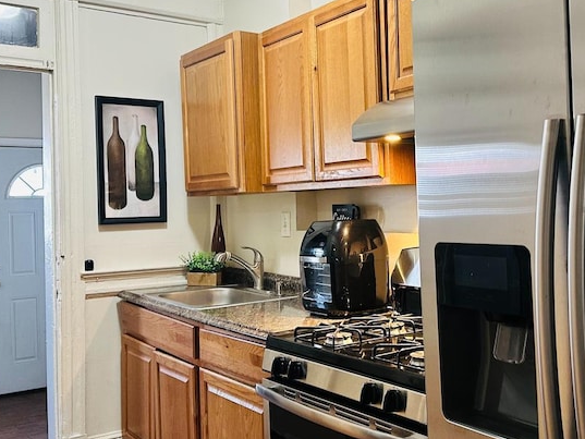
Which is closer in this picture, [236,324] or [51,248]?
[236,324]

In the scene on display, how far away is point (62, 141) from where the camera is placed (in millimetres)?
3268

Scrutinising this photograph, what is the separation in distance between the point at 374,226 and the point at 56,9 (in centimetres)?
203

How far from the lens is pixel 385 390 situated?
1.61m

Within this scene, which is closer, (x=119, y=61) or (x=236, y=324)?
(x=236, y=324)

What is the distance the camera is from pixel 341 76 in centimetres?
236

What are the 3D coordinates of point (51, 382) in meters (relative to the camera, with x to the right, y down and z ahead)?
(-1.23, 0.84, 3.30)

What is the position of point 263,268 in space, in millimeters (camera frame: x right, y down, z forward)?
(-153, 255, 3348)

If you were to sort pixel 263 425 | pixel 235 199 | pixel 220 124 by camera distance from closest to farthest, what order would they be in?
pixel 263 425 → pixel 220 124 → pixel 235 199

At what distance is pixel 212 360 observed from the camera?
8.13 ft

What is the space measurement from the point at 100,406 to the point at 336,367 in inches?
79.1

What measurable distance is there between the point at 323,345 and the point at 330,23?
122 centimetres

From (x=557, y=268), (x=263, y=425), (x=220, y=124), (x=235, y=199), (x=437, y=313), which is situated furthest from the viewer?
(x=235, y=199)

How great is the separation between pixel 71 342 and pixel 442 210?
2490 millimetres

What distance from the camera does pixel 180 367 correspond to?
272cm

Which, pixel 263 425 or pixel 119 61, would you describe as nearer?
pixel 263 425

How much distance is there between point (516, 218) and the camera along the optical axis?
1.21 metres

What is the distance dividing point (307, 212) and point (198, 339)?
0.85 metres

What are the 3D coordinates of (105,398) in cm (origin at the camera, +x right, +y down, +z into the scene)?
(-98, 94, 338)

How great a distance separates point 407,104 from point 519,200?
774 mm

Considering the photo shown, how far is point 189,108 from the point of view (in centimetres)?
335

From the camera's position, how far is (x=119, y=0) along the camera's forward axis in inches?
135

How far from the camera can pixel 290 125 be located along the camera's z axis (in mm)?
2653
